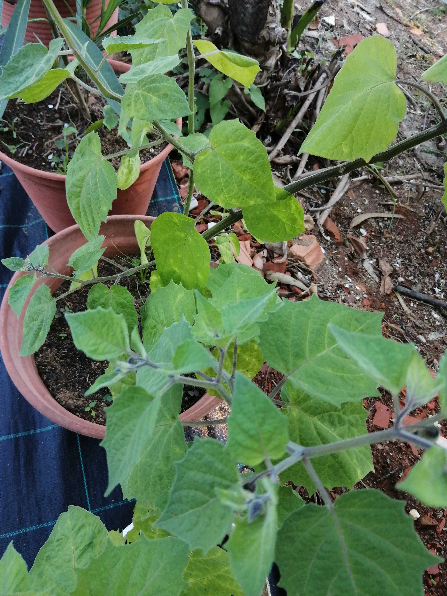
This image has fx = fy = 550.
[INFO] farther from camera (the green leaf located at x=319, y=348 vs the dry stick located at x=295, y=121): the dry stick
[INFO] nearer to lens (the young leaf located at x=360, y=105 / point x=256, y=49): the young leaf located at x=360, y=105
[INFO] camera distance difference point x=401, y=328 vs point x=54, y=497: 17.4cm
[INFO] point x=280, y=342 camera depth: 39.6cm
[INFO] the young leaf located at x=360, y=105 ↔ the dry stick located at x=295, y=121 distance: 47.9cm
